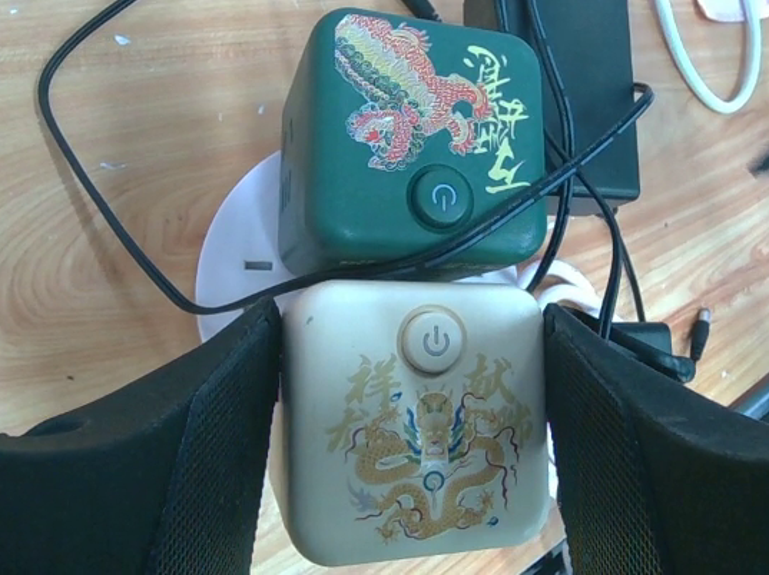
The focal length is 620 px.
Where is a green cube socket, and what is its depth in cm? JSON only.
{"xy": [414, 110], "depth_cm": 13.0}
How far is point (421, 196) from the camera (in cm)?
12.8
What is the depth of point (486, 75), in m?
0.14
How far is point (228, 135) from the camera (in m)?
0.21
